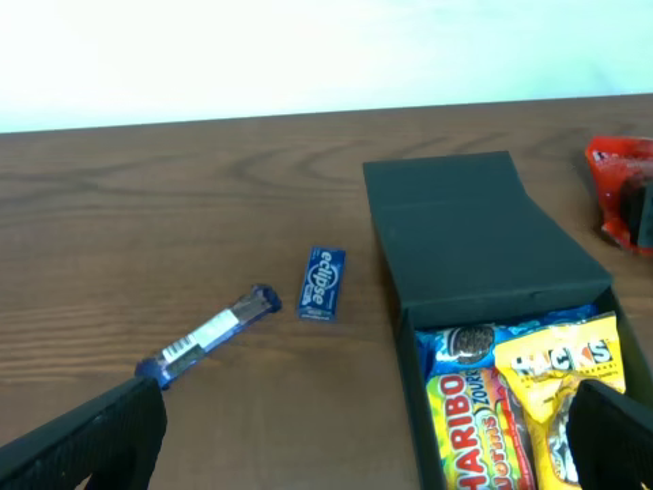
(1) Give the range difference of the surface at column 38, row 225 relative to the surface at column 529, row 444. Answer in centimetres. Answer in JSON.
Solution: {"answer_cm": 17.5}
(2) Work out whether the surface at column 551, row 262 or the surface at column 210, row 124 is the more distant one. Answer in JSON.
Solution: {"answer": "surface at column 210, row 124"}
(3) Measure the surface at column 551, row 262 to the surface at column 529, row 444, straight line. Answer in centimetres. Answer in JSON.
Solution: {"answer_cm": 16.8}
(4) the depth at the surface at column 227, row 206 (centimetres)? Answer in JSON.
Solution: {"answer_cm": 54.8}
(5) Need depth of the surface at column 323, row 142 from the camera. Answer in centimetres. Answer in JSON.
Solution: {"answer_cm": 60.1}
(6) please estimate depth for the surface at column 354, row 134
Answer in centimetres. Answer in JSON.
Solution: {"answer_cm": 60.7}
